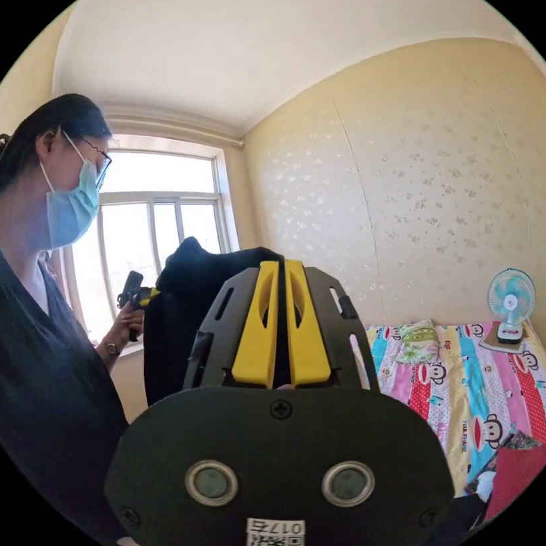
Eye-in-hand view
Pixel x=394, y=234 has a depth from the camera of 1.25 m.
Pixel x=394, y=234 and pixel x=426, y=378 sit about 1.03 m from each other.
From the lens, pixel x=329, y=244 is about 1.68 m away.
